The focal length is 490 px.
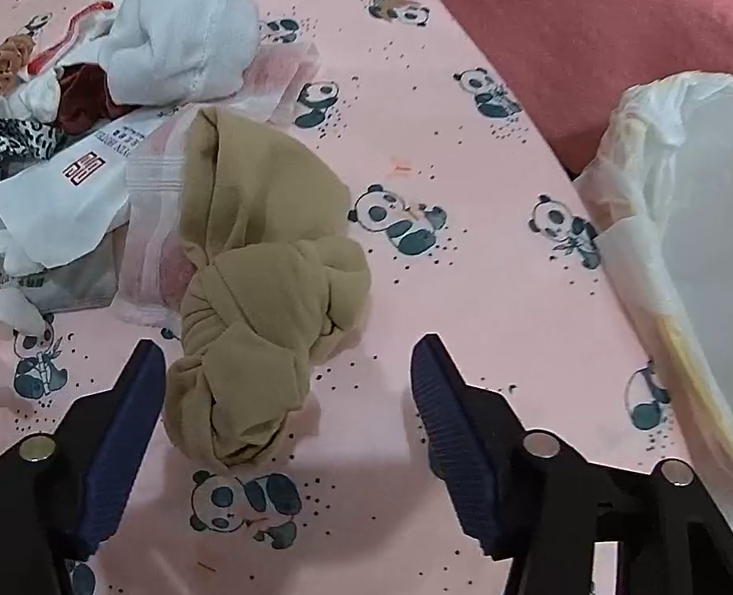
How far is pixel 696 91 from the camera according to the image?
21.4 cm

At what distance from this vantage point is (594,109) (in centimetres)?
35.4

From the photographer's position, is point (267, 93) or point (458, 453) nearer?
point (458, 453)

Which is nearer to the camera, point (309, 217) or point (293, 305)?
point (293, 305)

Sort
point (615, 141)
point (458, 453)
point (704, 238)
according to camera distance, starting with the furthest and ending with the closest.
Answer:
1. point (704, 238)
2. point (615, 141)
3. point (458, 453)

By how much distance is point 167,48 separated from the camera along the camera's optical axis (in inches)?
5.94

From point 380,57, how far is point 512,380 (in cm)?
16.3

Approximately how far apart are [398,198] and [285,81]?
69 millimetres

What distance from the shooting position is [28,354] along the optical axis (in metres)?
0.15

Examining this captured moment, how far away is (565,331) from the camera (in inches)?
6.58

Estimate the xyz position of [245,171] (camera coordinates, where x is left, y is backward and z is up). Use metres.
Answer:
(0.035, -0.138, 0.037)

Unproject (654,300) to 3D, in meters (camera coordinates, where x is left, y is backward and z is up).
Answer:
(-0.104, -0.158, -0.004)

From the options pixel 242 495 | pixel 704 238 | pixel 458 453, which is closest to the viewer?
pixel 458 453

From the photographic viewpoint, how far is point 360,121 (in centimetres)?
20.5

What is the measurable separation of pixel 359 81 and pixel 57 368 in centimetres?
18.0

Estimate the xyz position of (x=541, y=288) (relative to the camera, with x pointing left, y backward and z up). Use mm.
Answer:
(-64, -174, 2)

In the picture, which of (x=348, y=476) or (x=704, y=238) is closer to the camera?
(x=348, y=476)

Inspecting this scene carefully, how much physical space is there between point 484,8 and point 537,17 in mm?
57

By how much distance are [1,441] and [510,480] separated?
16.7 cm

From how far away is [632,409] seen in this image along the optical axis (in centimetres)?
15.5

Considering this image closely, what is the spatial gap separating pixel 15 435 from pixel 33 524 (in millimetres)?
116

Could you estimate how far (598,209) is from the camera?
0.627 ft

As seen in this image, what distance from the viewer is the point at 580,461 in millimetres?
80
